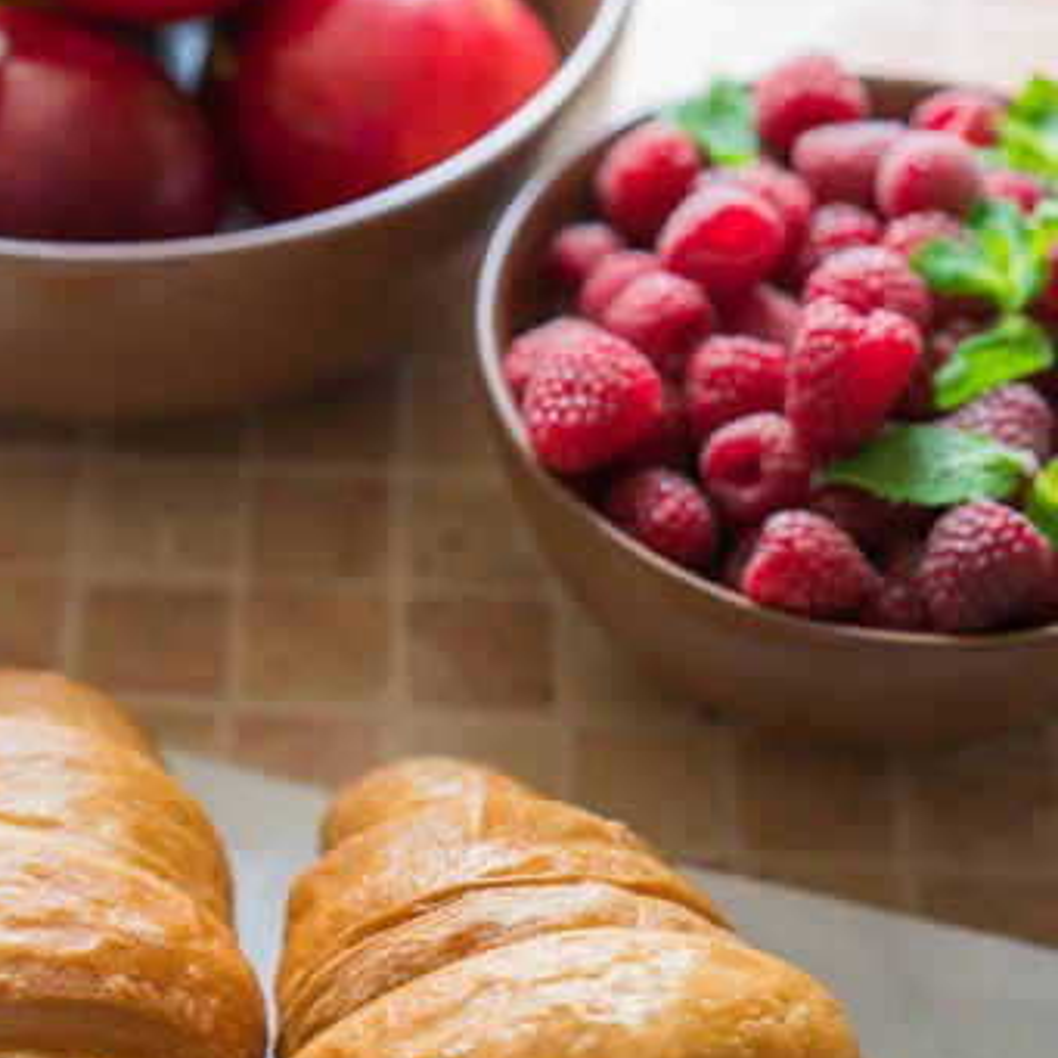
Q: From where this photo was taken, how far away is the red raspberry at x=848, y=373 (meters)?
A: 0.497 m.
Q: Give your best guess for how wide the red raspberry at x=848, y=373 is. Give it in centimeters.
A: 1.8 cm.
